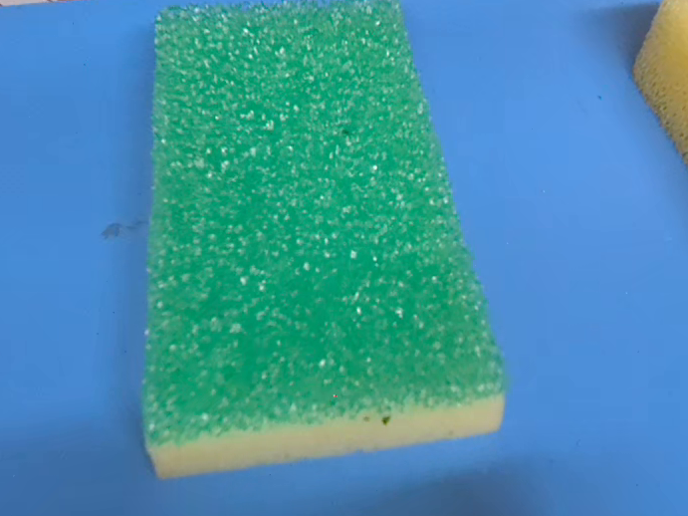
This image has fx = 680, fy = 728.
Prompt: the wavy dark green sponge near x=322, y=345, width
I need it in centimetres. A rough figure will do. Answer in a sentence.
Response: The width of the wavy dark green sponge near x=322, y=345 is 6 cm.

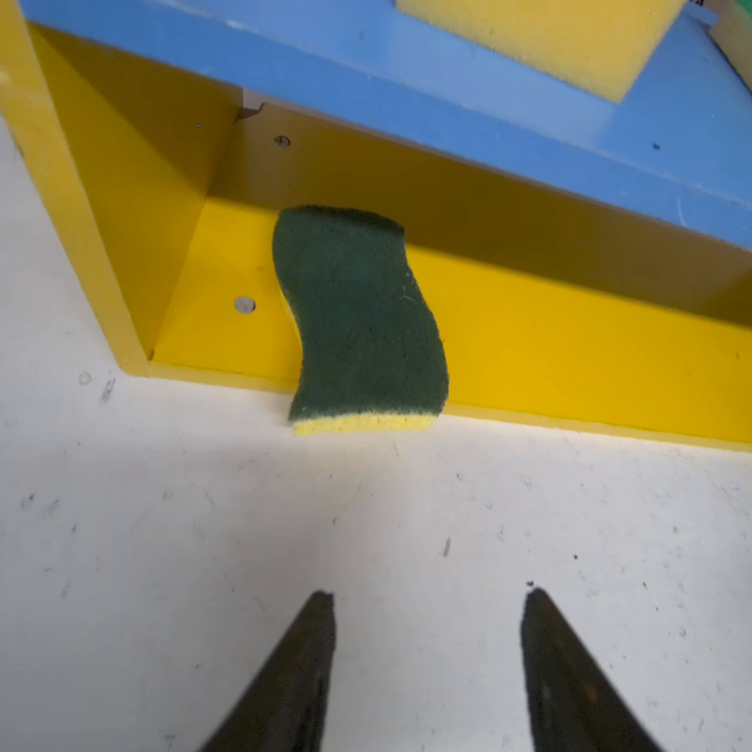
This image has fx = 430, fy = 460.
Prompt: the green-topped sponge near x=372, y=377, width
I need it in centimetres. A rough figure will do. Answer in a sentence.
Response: The width of the green-topped sponge near x=372, y=377 is 6 cm.

